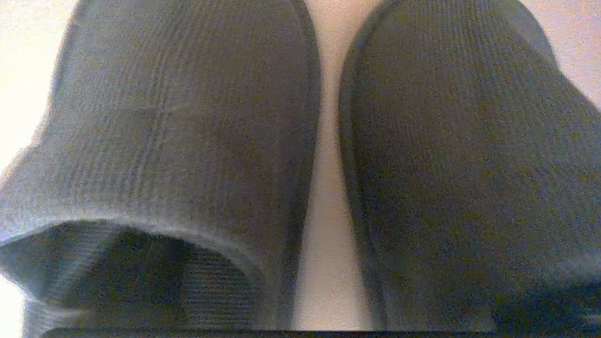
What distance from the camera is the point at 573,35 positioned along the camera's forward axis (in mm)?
157

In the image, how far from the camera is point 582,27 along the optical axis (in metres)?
0.158

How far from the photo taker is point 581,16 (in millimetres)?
159
